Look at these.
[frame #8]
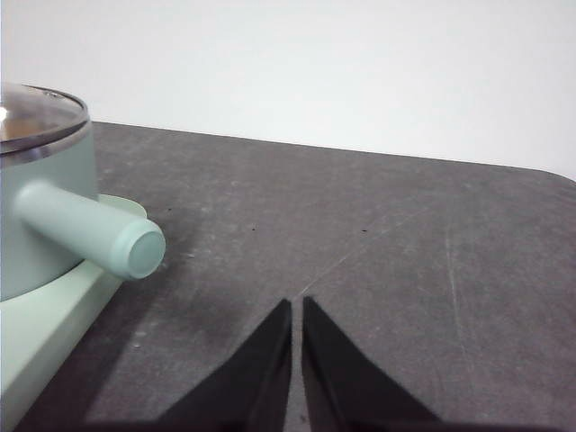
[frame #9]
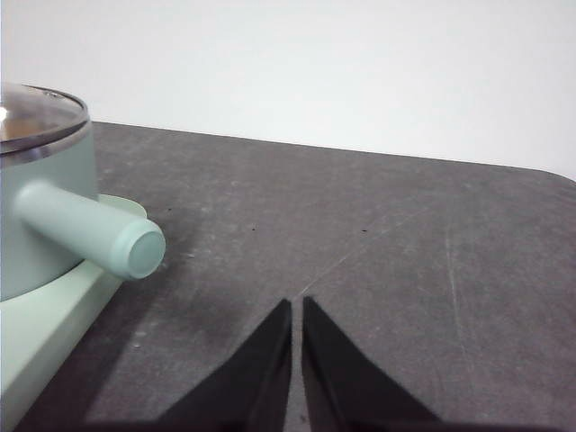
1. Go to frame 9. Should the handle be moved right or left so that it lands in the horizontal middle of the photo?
Right
